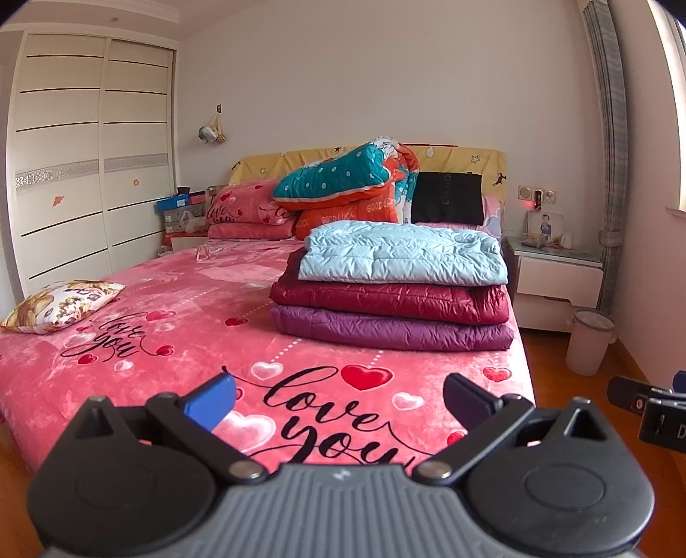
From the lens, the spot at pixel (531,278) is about 5 feet away.
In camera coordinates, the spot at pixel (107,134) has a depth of 5 feet.
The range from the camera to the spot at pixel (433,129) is 5 feet.
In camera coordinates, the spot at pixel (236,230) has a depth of 6 feet.
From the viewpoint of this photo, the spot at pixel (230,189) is 6 feet away.
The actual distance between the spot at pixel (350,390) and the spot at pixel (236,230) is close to 5 feet.
